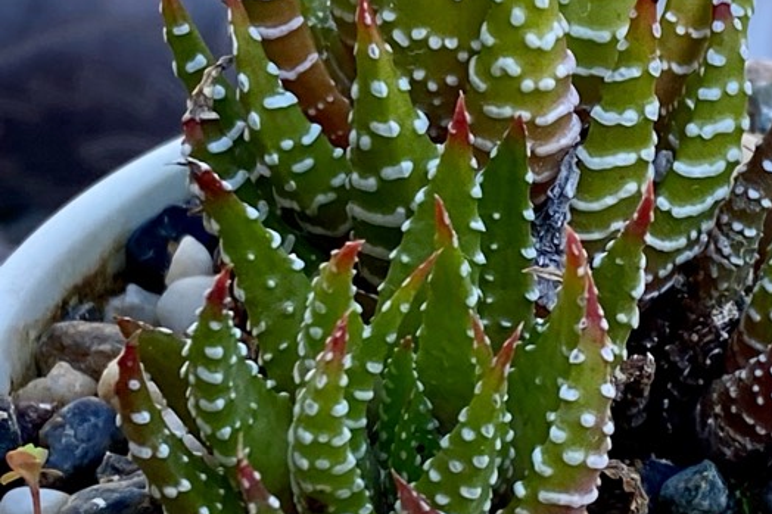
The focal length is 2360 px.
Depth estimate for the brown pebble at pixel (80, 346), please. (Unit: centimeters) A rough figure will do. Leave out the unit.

35

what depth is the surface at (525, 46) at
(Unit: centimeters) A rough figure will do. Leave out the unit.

30

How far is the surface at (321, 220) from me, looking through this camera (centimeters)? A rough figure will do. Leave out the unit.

32

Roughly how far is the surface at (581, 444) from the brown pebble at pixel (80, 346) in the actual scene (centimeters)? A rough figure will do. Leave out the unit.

10

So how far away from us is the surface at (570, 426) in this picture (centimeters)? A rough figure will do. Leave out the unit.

28

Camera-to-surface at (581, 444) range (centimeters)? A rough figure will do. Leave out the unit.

28

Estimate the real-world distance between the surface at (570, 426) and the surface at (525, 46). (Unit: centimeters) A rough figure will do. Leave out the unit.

5

